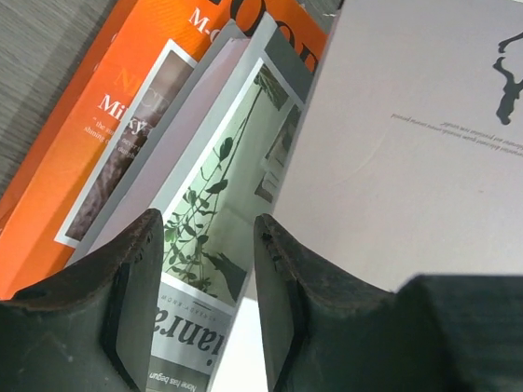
The orange paperback at pixel (89, 113) lands on which side, right or left, if the image is flipped top-to-bottom?
Answer: left
If the grey photo-cover book at pixel (219, 159) were moved halfway toward the orange paperback at pixel (89, 113), would it then be right of the orange paperback at pixel (89, 113) in the camera's view?
Answer: yes
